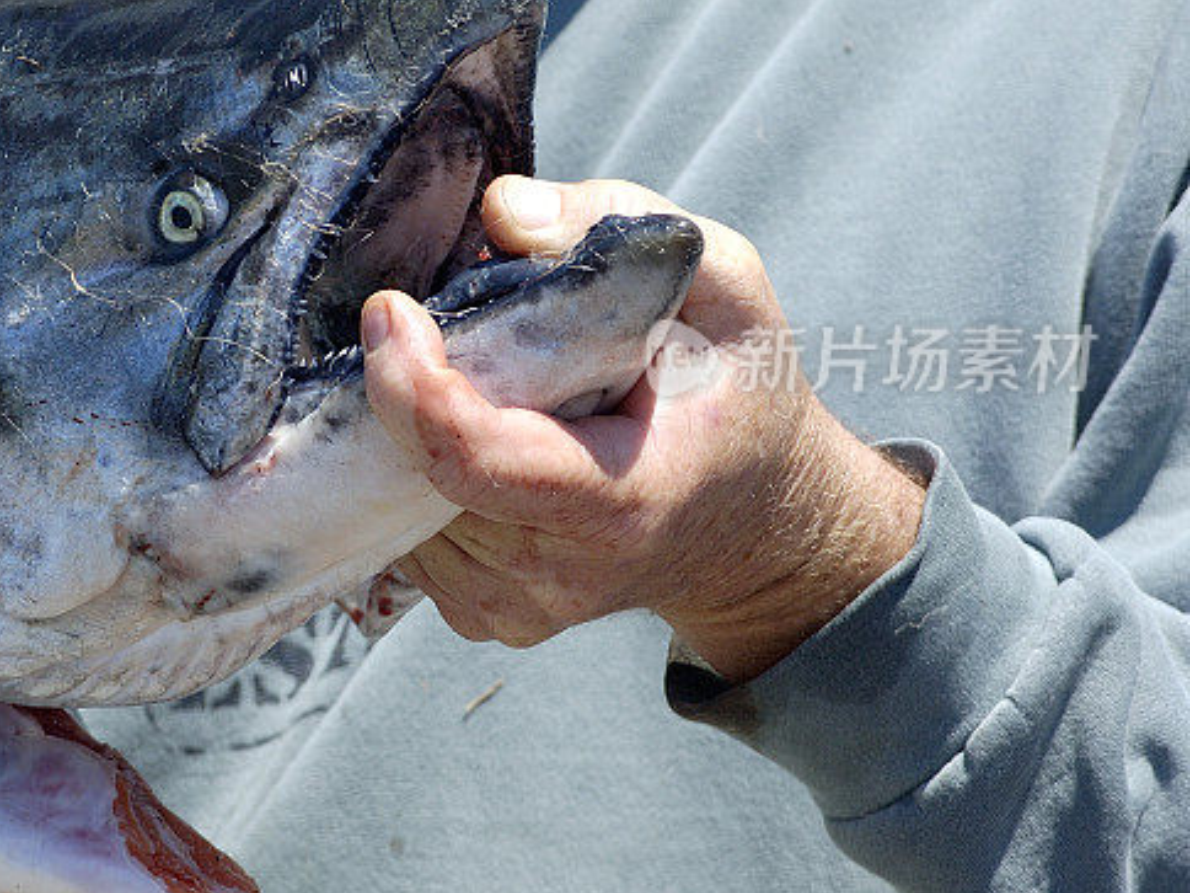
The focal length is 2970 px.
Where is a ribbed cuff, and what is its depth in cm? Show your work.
Location: (891, 658)
Edges: (773, 761), (1024, 544)
Span in pixels = √((1024 − 773)² + (761 − 544)²) = 332 px
Real span ≈ 7.8 cm
Depth = focal length × real span ÷ span in pixels = 2970 × 7.8 ÷ 332 = 69.8 cm
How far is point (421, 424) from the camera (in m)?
0.570
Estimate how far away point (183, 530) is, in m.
0.597
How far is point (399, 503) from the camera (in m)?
0.595
